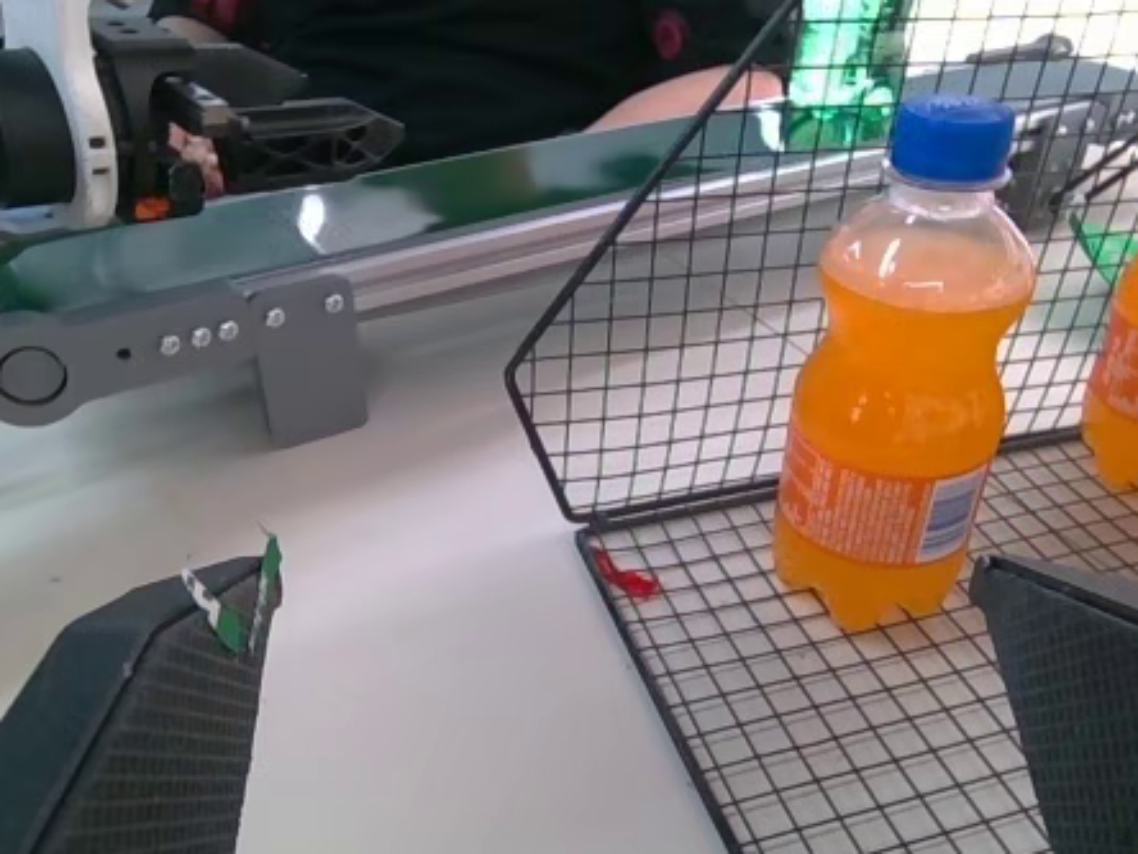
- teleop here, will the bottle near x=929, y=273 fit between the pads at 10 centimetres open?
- Yes
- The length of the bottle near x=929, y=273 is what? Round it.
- 16 centimetres
